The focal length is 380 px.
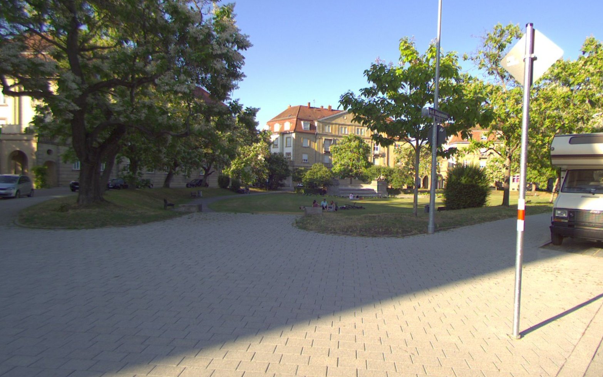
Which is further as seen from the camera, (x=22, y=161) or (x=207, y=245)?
(x=22, y=161)

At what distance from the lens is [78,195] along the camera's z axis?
48.8 ft

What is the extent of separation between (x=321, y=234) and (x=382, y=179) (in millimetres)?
70026

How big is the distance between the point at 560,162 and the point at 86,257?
10.9m

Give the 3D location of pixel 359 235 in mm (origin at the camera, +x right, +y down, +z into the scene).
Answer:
(1430, 1117, 9277)

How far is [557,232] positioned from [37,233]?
12.5 meters

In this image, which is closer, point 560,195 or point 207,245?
point 207,245

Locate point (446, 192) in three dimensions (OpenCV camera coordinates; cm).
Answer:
(901, 22, 2330)

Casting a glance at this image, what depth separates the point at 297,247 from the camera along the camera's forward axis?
7.82 meters

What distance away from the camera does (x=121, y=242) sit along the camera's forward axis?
26.4ft

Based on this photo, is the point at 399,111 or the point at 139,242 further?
the point at 399,111

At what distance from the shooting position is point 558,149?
929cm

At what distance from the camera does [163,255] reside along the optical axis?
6.88 metres

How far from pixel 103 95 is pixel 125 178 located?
51.6 feet

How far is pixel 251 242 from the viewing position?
8234 millimetres

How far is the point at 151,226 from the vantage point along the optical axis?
34.0 ft

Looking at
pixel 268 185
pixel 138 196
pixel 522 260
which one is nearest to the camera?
pixel 522 260

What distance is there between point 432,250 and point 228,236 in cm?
451

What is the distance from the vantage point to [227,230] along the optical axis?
9796 millimetres

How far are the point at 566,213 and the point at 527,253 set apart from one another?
2.06m

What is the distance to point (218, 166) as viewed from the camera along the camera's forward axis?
51.2 meters

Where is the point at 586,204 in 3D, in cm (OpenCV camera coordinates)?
(661, 36, 852)

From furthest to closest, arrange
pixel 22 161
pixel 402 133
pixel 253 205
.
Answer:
pixel 22 161
pixel 253 205
pixel 402 133
